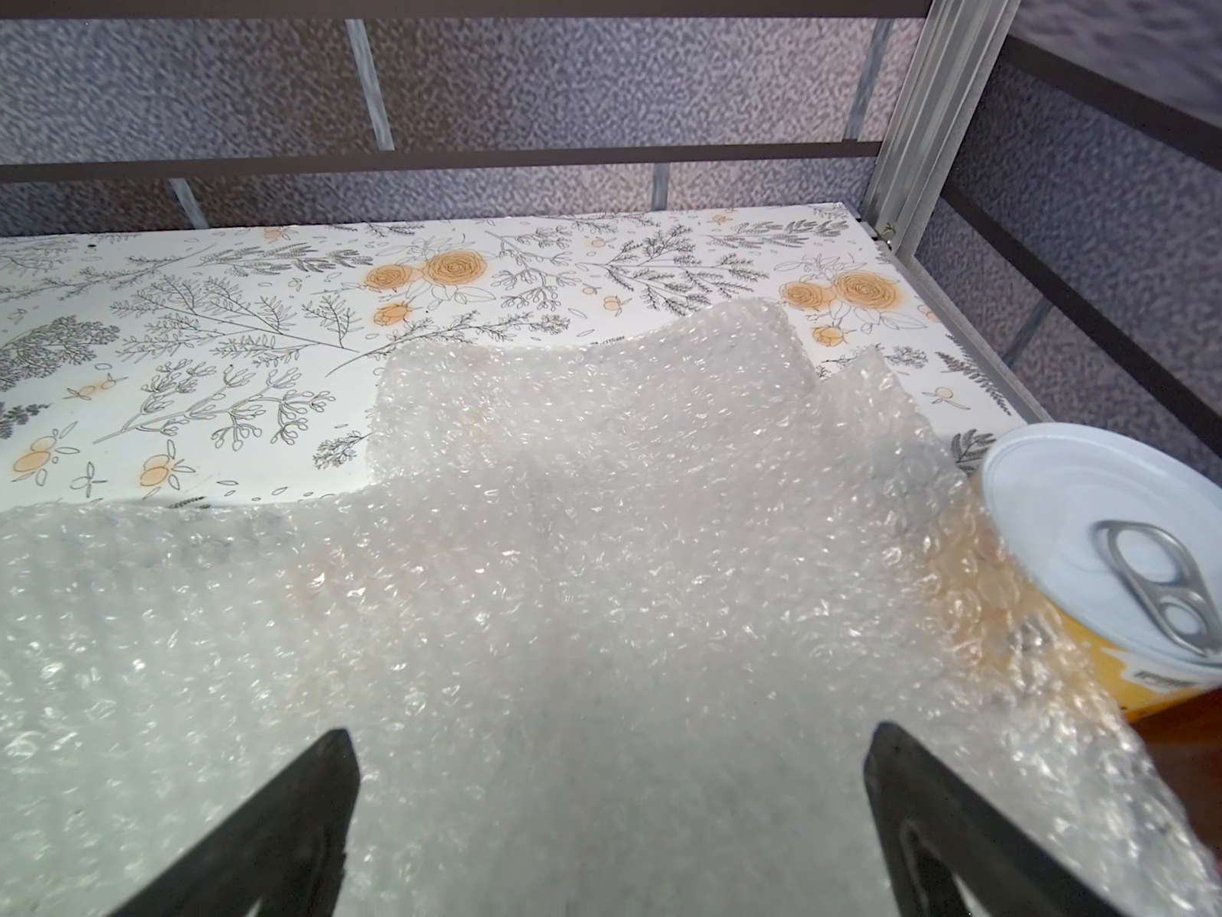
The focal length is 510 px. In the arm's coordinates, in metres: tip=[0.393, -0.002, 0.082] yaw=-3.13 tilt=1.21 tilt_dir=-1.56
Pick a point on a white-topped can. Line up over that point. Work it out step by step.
White-topped can: pixel (1142, 548)
Spot straight below the gripper: (607, 814)
Gap right in the picture: about 0.146 m
Gap up in the picture: about 0.052 m
Picture right, in the arm's axes = (cos(yaw), sin(yaw)) = (cos(-3.13), sin(-3.13)) = (-1.000, -0.012)
Picture up, in the arm's axes = (-sin(yaw), cos(yaw)) = (0.012, -1.000)
Move = gap right * picture right + gap up * picture up = 0.146 * (-1.000, -0.012) + 0.052 * (0.012, -1.000) = (-0.145, -0.054) m
New position = tip + move = (0.393, -0.002) + (-0.145, -0.054) = (0.248, -0.056) m
Length of the move = sqrt((-0.145)^2 + (-0.054)^2) = 0.155 m
Lined up to begin with (within 0.02 m)? 0.155 >= 0.02, so no
